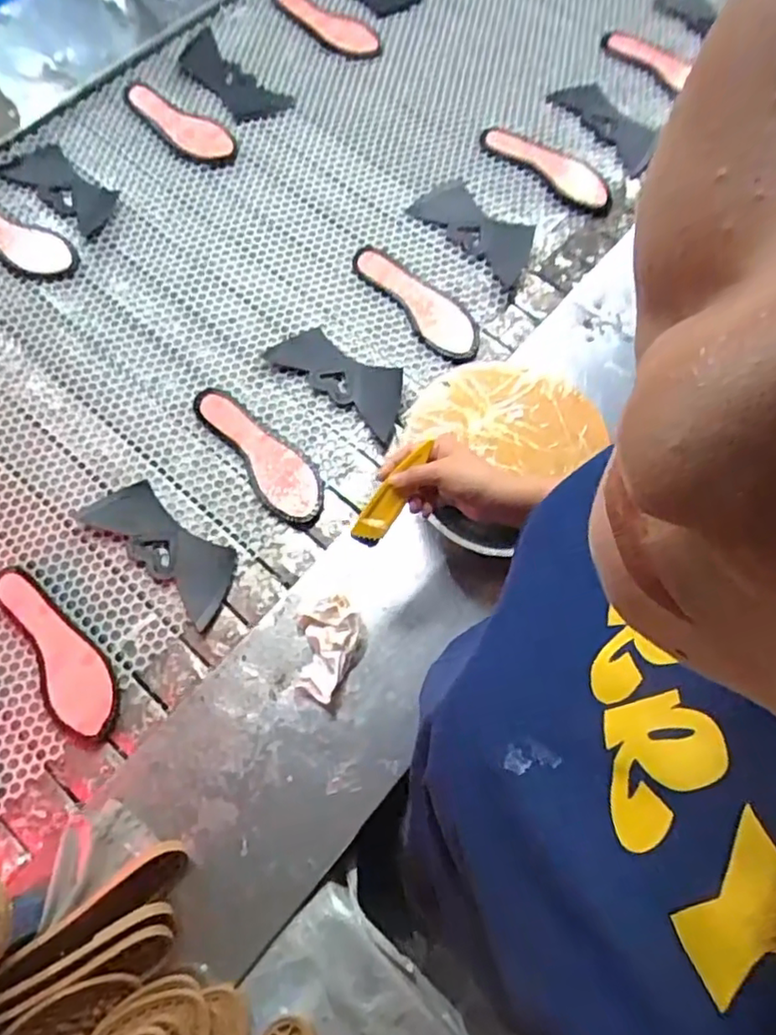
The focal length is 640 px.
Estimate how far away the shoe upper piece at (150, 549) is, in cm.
80.5
